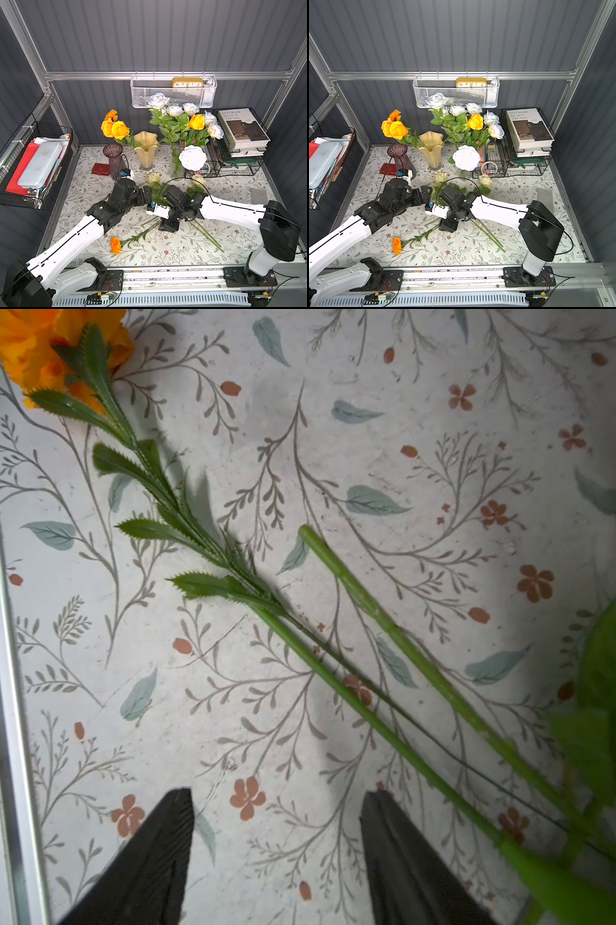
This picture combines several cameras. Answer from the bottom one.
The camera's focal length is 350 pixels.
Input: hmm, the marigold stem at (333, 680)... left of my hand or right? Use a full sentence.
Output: The marigold stem at (333, 680) is positioned to the gripper's right.
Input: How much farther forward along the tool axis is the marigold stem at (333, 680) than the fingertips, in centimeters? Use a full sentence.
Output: The along-axis distance from the fingertips to the marigold stem at (333, 680) works out to 7 cm.
